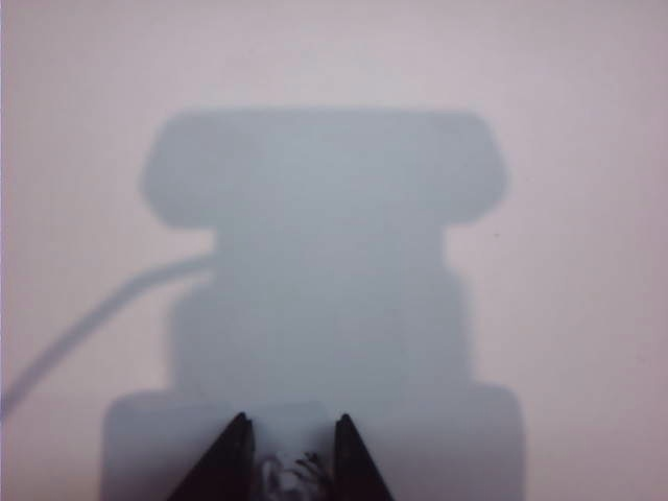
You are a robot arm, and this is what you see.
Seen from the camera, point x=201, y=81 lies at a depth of 4 inches.
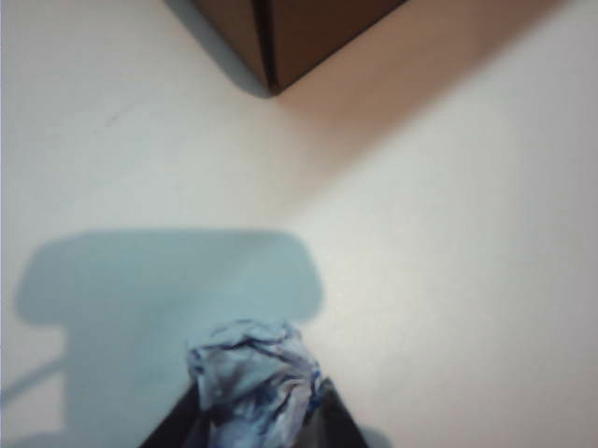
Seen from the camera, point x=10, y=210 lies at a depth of 5 inches.
